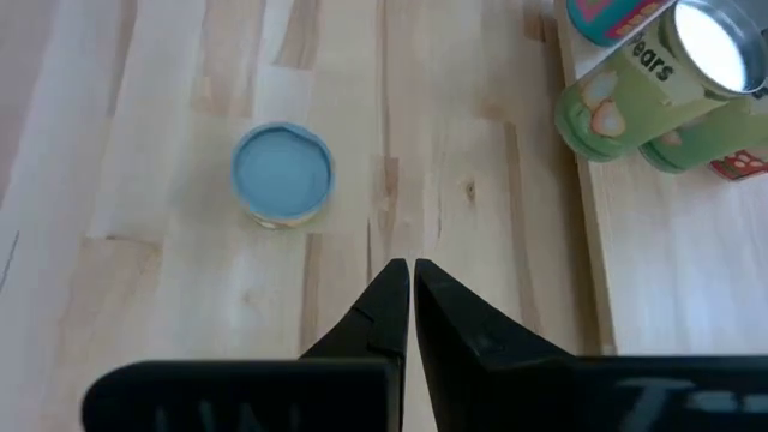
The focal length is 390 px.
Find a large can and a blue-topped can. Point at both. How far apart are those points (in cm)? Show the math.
Large can: at (689, 65), depth: about 21.3 cm
Blue-topped can: at (606, 22), depth: about 31.3 cm
Offset in the image plane: about 7.5 cm
Depth offset = 31.3 - 21.3 = 10.0 cm
Distance = sqrt(offset in the image plane^2 + depth offset^2) = sqrt(7.5^2 + 10.0^2) = 12.5 cm
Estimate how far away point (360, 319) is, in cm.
7.1
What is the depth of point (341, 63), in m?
0.32
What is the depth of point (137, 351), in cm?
22.8
